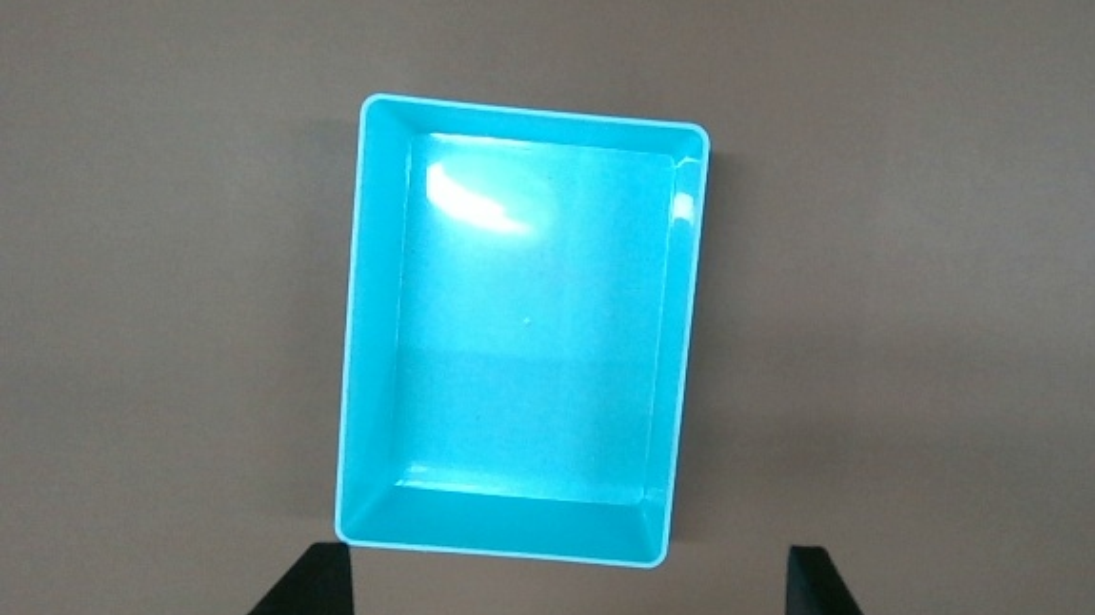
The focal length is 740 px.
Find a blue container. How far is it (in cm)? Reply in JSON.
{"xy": [518, 332], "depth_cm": 62.2}
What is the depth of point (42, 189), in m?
0.596
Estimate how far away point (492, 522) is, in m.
0.582
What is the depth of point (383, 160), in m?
0.553
